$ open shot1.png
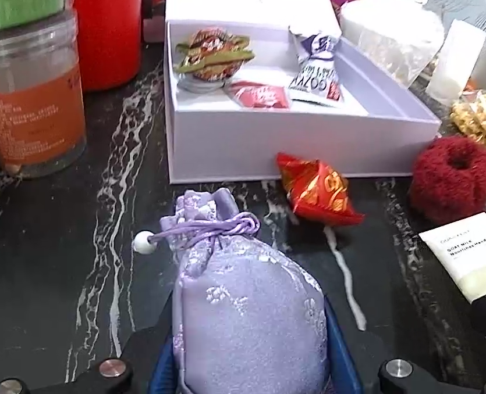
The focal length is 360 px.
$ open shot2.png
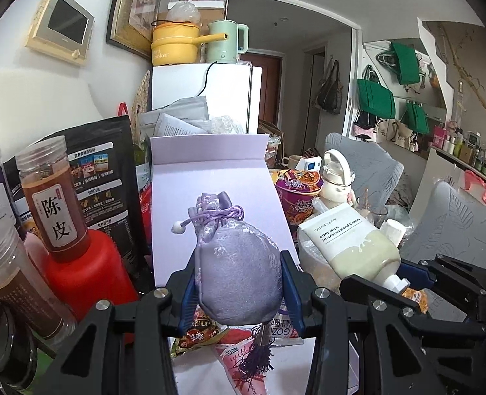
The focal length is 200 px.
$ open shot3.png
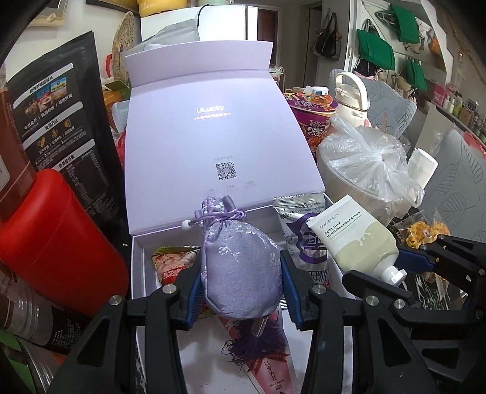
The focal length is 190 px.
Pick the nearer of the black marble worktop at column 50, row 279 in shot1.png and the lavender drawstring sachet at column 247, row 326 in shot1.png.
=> The lavender drawstring sachet.
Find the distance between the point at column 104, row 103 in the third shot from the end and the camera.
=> 33.0 cm.
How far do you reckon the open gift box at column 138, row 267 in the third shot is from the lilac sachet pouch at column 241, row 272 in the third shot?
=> 12.1 cm.
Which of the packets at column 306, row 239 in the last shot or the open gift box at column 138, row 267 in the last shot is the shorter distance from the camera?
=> The open gift box.
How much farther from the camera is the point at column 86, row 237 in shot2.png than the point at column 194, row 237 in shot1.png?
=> 5.7 cm.
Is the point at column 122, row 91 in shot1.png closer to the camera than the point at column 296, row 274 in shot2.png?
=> No.
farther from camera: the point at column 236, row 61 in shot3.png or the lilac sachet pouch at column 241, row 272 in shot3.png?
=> The point at column 236, row 61 in shot3.png.
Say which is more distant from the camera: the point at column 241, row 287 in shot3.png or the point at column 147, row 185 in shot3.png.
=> The point at column 147, row 185 in shot3.png.
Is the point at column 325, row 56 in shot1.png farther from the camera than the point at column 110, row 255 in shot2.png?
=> Yes.
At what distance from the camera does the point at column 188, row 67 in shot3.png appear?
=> 21.4 cm.
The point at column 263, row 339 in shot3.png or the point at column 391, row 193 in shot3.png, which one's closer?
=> The point at column 263, row 339 in shot3.png.
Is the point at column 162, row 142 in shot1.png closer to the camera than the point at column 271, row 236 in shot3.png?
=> No.
